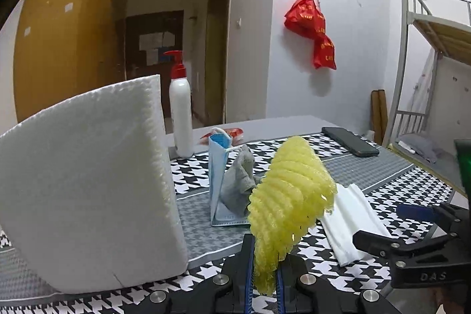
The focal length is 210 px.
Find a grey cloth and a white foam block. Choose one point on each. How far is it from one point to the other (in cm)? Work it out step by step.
Grey cloth: at (240, 184), depth ~ 20.1 cm
White foam block: at (88, 181), depth ~ 8.8 cm
Gap across the image ~ 8.0 cm
Depth gap = 20.1 - 8.8 = 11.3 cm
Distance = sqrt(gap across the image**2 + depth gap**2) = sqrt(8.0**2 + 11.3**2) = 13.8 cm
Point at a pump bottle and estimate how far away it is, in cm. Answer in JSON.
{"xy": [181, 114], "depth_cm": 31.8}
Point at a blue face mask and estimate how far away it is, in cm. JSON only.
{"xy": [216, 174], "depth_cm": 20.8}
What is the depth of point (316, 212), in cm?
7.8
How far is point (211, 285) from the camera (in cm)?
7.1
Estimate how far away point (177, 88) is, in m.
0.296
